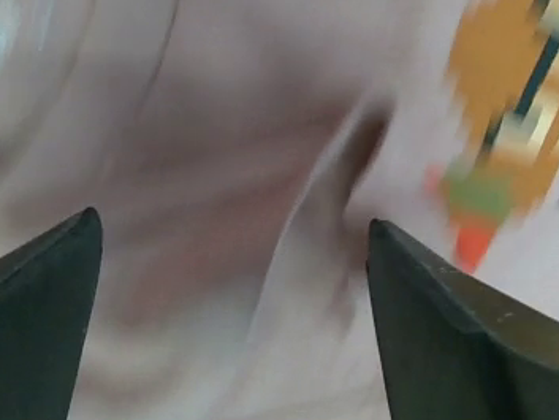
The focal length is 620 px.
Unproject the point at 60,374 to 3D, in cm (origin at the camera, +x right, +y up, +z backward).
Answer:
(-4.3, -3.2, -12.2)

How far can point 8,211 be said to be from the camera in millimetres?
186

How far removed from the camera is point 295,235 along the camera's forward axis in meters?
0.226

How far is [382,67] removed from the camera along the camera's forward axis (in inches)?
8.15

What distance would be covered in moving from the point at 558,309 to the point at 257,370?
5.76 inches

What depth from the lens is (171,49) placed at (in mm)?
180

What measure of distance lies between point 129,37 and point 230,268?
8.9cm

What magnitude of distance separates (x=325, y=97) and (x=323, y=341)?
0.102 meters

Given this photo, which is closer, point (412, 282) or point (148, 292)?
point (412, 282)

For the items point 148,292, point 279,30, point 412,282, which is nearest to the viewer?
point 412,282

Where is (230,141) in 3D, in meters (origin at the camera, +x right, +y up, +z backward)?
(-0.016, 0.022, -0.200)

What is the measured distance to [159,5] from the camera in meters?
0.173

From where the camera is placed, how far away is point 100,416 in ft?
0.765

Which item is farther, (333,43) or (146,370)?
(146,370)

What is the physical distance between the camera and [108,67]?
0.176 meters

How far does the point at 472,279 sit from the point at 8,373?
0.075 metres

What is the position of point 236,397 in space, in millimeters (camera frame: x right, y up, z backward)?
(-17, -73, -252)

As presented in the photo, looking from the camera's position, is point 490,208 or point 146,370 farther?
point 490,208

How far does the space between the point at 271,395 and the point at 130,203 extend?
107 millimetres

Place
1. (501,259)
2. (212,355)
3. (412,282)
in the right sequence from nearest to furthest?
(412,282) < (212,355) < (501,259)

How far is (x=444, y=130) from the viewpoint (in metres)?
0.227

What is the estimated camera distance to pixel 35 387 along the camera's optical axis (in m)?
0.108
